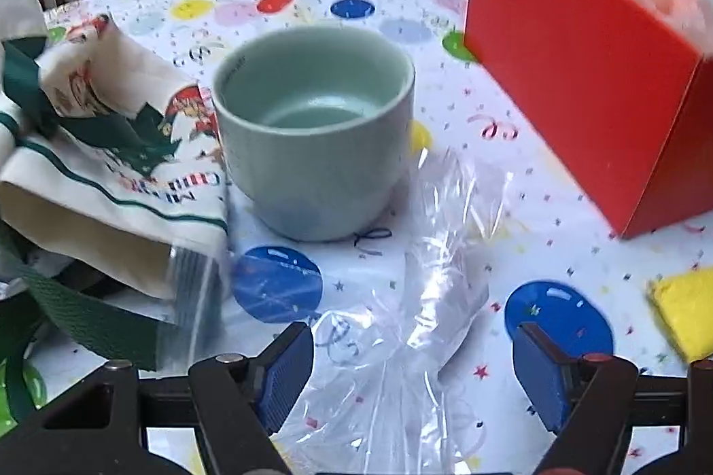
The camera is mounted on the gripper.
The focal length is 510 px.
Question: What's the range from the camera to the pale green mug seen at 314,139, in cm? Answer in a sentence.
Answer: The depth of the pale green mug seen at 314,139 is 17.9 centimeters.

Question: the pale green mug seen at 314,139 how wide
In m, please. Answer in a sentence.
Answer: The pale green mug seen at 314,139 measures 0.077 meters across.

